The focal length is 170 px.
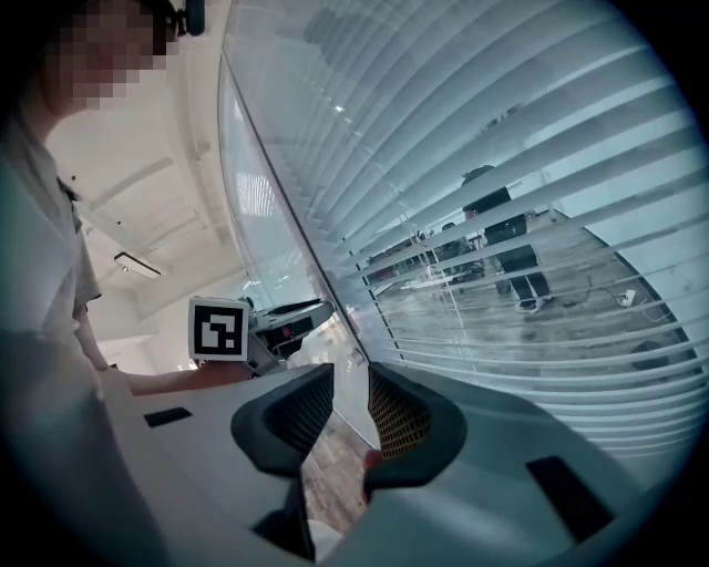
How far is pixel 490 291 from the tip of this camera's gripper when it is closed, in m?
0.13

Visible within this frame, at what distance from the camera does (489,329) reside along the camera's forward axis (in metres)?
0.13

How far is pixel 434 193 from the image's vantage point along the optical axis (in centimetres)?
11.5

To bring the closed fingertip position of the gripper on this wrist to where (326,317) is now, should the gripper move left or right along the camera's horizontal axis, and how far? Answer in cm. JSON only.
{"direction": "left", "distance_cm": 3.4}

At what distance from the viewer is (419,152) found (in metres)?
0.11

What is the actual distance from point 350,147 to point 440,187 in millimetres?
109

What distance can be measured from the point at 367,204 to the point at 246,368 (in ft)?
0.80

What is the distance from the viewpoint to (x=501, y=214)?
0.09 m

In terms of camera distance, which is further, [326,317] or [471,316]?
[326,317]

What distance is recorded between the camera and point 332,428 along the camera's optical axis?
1.35 m

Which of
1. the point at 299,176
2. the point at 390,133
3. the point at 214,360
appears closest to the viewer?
the point at 390,133

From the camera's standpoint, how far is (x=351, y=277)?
0.838ft

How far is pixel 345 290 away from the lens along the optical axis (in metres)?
0.27

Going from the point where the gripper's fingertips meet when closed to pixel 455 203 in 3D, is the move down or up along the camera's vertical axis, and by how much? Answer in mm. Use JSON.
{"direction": "up", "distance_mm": 111}

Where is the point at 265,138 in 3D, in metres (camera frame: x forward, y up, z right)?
(0.259, 0.292, -0.180)

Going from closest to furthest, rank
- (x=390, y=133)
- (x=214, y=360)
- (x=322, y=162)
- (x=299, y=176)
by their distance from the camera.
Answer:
(x=390, y=133) < (x=214, y=360) < (x=322, y=162) < (x=299, y=176)

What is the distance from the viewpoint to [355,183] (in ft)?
0.56

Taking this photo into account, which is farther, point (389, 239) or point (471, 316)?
point (389, 239)

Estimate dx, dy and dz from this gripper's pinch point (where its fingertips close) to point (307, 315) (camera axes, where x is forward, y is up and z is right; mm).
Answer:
(122, 5, -57)

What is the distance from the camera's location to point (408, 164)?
0.12 metres

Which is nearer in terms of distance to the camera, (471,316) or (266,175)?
(471,316)

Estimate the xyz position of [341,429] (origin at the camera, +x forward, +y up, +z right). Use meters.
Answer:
(1.300, -1.420, -0.109)

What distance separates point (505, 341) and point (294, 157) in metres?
0.37

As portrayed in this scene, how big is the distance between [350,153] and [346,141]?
0.051 feet

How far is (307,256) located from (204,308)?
0.577 ft

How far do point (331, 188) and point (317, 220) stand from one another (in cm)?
7.0

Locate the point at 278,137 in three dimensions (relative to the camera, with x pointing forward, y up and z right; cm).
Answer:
(24.6, 27.3, -14.2)
